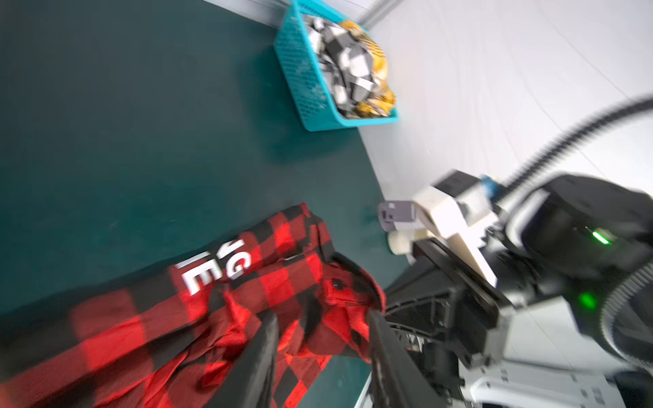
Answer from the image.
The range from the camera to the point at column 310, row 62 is 41cm.
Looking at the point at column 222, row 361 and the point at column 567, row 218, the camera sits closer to the point at column 567, row 218.
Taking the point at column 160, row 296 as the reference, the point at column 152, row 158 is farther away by 4cm.
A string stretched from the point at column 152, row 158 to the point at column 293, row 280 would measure 24cm.
